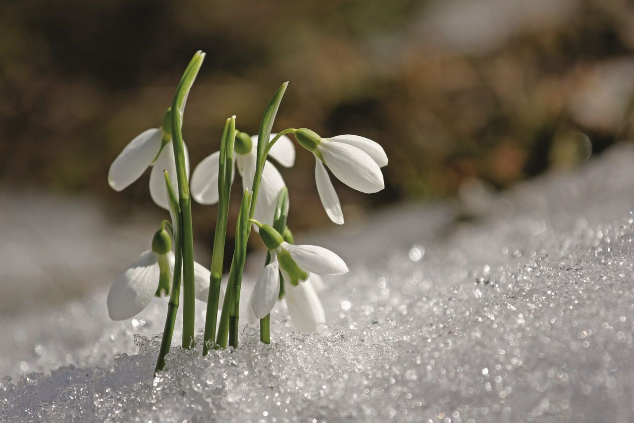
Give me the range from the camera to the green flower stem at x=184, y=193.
about 25.9 centimetres
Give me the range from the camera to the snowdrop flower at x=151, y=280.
about 26.0 centimetres
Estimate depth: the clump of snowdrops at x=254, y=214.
about 28.0 centimetres
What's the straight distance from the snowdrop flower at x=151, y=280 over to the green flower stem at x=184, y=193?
about 2.7 centimetres
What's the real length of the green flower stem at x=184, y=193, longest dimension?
about 8.1 centimetres
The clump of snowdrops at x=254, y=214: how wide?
about 7.4 centimetres
